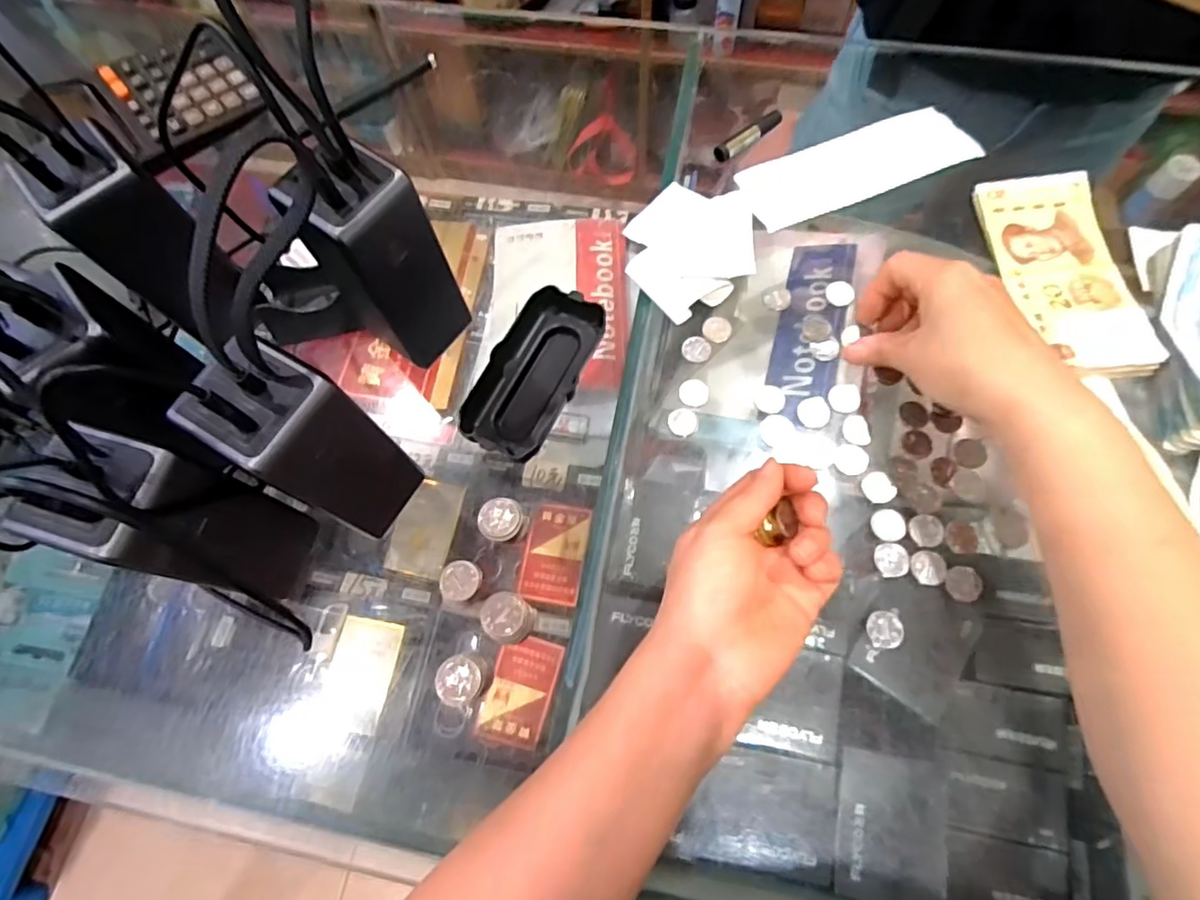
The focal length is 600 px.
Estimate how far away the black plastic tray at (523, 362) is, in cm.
37.4
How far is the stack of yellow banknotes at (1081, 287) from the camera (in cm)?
38.7
